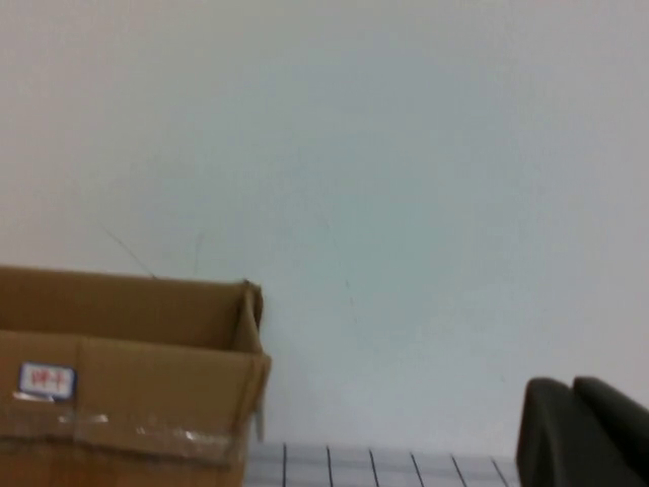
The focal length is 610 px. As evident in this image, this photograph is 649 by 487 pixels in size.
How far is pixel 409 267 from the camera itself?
0.644 meters

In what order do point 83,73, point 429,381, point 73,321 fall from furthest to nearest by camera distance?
point 429,381, point 73,321, point 83,73

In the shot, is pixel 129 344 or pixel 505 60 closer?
pixel 129 344

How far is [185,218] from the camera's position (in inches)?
24.12

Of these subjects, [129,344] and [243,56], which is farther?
[243,56]

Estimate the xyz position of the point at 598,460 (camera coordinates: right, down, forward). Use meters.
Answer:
(0.037, 0.028, 0.084)

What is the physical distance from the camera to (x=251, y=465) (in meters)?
0.637

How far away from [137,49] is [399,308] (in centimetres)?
36.3

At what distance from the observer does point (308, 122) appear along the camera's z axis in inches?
23.56

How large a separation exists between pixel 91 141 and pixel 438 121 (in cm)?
33.5

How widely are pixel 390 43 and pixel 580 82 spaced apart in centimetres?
19.3

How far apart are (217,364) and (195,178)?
0.222 meters

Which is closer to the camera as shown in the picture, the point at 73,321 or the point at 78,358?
the point at 78,358

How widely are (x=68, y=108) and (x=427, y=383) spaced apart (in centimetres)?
46.1

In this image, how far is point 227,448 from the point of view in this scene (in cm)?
46.7

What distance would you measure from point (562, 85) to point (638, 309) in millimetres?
261

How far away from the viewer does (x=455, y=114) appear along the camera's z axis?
1.993 feet

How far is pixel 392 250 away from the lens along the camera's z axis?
637mm

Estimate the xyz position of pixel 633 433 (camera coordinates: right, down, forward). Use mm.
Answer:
(46, 26, 92)

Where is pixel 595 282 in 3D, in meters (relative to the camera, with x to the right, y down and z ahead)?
(0.293, 0.027, 0.666)

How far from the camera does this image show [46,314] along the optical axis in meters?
0.607

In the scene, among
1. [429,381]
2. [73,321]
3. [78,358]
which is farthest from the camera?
[429,381]

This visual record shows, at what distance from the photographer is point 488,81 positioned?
0.602 meters
